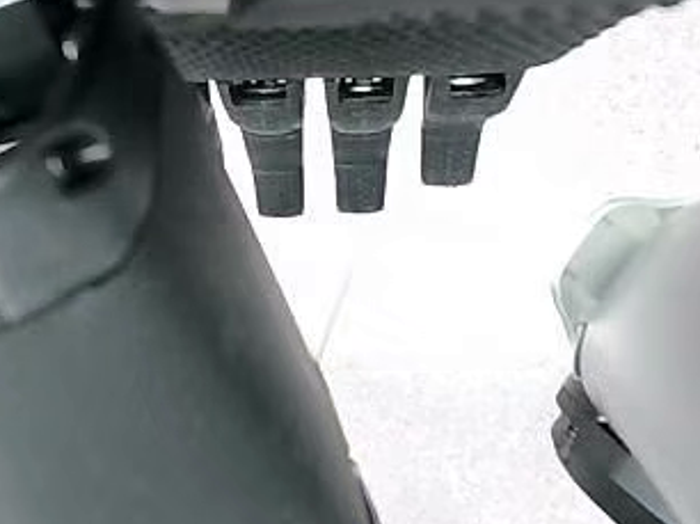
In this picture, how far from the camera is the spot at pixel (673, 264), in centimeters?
18.0

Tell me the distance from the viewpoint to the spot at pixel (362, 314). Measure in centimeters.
54.4

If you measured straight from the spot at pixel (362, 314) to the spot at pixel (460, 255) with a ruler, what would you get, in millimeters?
89

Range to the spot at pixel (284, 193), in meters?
0.169

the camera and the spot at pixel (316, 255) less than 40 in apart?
Yep.

